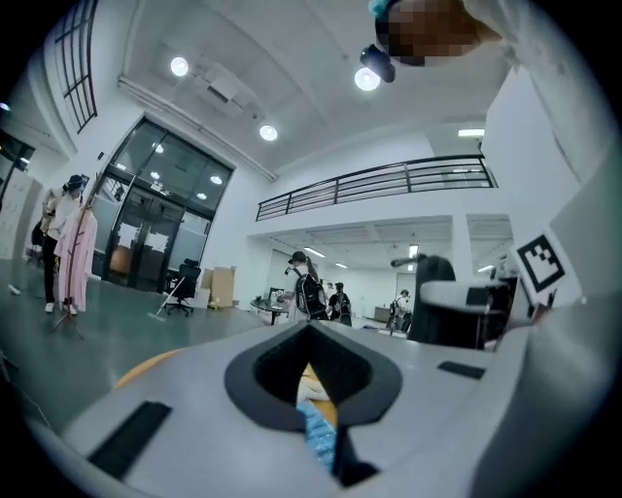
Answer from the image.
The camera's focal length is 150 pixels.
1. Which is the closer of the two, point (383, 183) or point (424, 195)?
point (424, 195)
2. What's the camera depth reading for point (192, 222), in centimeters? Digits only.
339
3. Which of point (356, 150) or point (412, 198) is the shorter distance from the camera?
point (412, 198)
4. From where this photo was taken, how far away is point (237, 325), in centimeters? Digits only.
262
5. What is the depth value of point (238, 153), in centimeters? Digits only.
392
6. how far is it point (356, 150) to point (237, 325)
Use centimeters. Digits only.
503
